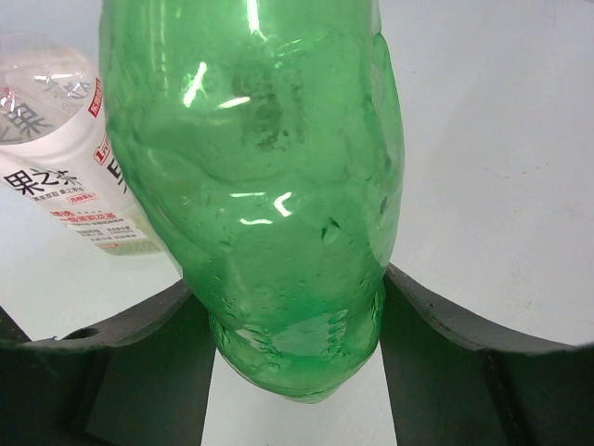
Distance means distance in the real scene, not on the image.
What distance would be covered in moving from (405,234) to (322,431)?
0.182m

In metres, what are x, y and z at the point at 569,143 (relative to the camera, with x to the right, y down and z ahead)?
(0.280, -0.085, 0.374)

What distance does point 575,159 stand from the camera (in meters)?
0.366

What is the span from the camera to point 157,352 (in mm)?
80

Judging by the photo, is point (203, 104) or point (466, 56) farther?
point (466, 56)

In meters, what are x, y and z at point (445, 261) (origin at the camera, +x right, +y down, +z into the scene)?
(0.131, 0.033, 0.327)

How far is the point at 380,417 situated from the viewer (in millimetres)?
279

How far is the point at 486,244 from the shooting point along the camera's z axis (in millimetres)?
333

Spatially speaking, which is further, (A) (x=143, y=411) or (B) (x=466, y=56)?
(B) (x=466, y=56)

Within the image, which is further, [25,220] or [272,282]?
[25,220]

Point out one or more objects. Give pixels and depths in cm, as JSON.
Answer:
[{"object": "green bottle", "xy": [260, 167], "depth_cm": 6.4}]

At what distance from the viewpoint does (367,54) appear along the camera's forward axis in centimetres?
6.5

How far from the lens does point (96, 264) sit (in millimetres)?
342

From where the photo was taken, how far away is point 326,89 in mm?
63

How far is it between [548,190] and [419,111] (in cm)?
15.2

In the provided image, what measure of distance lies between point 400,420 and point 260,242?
7.8cm

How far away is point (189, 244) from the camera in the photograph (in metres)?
0.070
